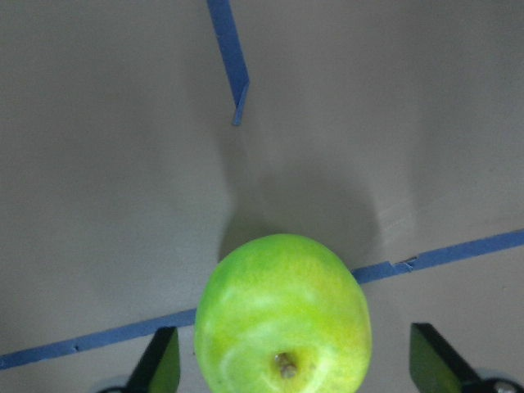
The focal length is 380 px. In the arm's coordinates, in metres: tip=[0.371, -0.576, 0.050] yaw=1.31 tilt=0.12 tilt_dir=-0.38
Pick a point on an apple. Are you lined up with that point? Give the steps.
Apple: pixel (282, 319)
Going straight down, the gripper lands at: (291, 333)
Gap right in the picture ≈ -0.004 m
Gap up in the picture ≈ 0.011 m
Picture right, in the arm's axes = (cos(yaw), sin(yaw)) = (cos(1.31), sin(1.31)) = (0.258, 0.966)
Picture up, in the arm's axes = (-sin(yaw), cos(yaw)) = (-0.966, 0.258)
Move = gap right × picture right + gap up × picture up = -0.004 × (0.258, 0.966) + 0.011 × (-0.966, 0.258) = (-0.012, -0.001) m
New position = tip + move = (0.371, -0.576) + (-0.012, -0.001) = (0.359, -0.577) m
Distance to move = √((-0.012)² + (-0.001)²) = 0.012 m
Lined up (within 0.02 m)? 0.012 < 0.02, so yes
